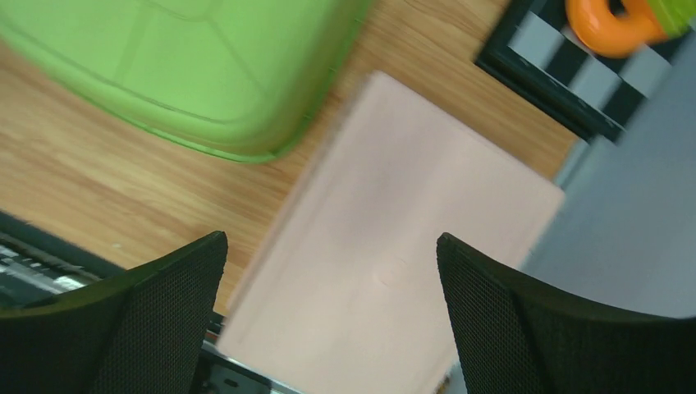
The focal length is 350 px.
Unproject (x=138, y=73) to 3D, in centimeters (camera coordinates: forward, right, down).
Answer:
(25.7, -15.2, -8.9)

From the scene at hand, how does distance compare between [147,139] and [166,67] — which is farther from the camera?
[147,139]

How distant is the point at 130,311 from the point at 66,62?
0.257m

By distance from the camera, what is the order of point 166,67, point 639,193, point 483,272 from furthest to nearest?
1. point 639,193
2. point 166,67
3. point 483,272

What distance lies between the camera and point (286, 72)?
0.267 metres

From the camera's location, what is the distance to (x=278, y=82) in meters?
0.267

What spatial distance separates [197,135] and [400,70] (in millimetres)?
202

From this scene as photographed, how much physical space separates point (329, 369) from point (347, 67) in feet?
0.912

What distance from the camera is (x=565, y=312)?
6.8 centimetres

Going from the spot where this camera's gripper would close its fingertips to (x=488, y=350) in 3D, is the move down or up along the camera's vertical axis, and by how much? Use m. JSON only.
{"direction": "down", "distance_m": 0.023}

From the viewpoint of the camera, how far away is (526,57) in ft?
1.052

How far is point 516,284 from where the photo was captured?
90 millimetres

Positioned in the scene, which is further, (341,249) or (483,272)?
(341,249)

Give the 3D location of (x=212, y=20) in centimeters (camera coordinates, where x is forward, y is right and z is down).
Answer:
(25.6, -9.6, -12.8)

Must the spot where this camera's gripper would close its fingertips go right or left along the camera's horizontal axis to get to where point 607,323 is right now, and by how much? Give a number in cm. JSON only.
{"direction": "right", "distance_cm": 4.7}

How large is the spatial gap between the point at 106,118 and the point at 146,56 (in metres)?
0.119

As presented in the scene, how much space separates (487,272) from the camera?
0.099 metres

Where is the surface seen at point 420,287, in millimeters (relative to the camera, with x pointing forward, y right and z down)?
(288, 62, 76)

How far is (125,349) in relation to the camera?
8.2cm

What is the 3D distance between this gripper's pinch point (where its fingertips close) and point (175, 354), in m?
0.069

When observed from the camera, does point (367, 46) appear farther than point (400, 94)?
Yes

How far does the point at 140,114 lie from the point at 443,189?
0.238 meters

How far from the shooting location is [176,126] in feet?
0.888

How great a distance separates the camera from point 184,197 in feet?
1.157

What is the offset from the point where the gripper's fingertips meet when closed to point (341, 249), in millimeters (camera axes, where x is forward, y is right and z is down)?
(131, 4, 23)

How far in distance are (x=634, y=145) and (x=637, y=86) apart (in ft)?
0.204

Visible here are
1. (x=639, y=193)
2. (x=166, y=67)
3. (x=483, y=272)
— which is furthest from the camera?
(x=639, y=193)
